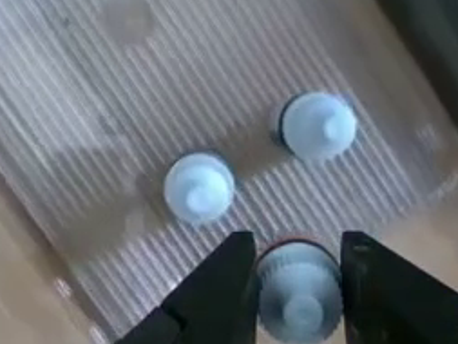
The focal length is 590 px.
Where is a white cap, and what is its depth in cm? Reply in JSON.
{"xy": [198, 180], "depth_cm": 17.7}
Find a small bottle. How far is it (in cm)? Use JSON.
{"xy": [299, 272], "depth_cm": 10.1}
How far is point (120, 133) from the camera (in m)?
0.18
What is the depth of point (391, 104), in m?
0.19
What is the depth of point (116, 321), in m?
0.18
